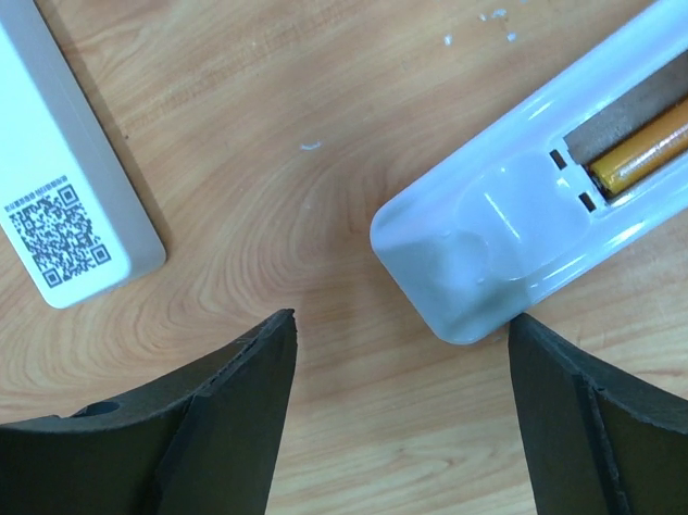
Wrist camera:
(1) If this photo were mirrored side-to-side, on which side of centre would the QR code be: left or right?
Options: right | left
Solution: right
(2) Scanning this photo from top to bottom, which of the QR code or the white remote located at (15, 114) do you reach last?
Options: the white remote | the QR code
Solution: the QR code
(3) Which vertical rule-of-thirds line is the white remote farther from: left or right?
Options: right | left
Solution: right
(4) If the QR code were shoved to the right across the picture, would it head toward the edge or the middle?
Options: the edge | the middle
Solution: the middle
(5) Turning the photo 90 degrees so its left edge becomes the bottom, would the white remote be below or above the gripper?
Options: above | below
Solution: below
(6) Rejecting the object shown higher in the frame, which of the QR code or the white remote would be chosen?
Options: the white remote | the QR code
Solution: the QR code
